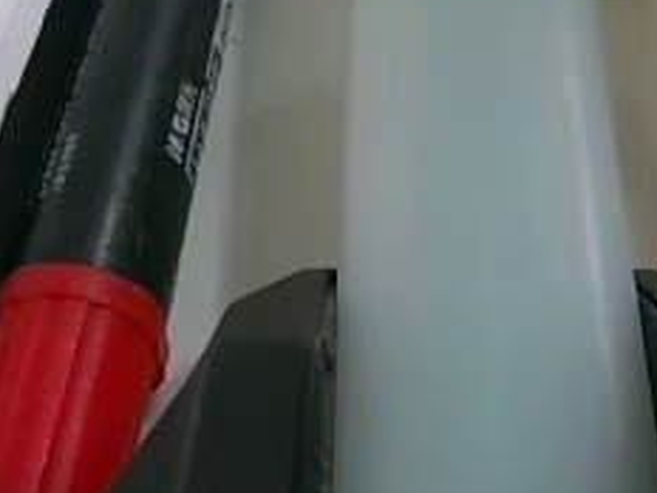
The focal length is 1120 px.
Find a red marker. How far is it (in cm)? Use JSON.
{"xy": [75, 341], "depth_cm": 11.2}
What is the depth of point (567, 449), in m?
0.079
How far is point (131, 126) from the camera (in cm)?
13.0
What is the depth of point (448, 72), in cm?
10.1
